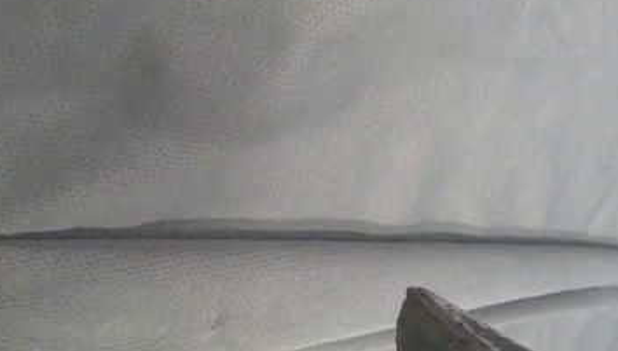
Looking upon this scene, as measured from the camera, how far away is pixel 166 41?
0.466 ft

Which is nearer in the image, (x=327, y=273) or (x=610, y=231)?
(x=327, y=273)

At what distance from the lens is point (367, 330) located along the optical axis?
0.230 meters

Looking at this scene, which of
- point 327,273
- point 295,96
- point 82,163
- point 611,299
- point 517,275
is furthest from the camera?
point 611,299

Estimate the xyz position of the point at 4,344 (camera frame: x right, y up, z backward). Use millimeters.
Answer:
(-67, -37, -156)

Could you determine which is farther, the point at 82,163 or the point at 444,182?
the point at 444,182

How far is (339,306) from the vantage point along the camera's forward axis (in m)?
0.213

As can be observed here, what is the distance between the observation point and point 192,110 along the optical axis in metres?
0.154

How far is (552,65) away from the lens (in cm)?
21.5

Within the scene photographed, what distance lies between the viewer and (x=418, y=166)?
0.205 m

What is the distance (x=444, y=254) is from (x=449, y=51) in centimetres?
7.1

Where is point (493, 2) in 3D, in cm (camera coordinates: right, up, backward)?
(4.3, 4.2, -18.7)

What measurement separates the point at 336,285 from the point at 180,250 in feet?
0.172

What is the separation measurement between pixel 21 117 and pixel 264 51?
0.052 m

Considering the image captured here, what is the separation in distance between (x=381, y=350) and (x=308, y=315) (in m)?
0.049

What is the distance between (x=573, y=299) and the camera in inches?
11.46

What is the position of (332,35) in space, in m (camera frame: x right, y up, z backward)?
(0.004, 0.030, -0.165)

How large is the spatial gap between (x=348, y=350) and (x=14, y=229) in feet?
0.401

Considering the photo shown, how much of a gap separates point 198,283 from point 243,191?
2.6 cm

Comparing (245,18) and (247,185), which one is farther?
(247,185)

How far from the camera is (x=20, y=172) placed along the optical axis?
0.455 feet

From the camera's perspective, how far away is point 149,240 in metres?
0.167

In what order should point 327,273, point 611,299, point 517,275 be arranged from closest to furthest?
1. point 327,273
2. point 517,275
3. point 611,299
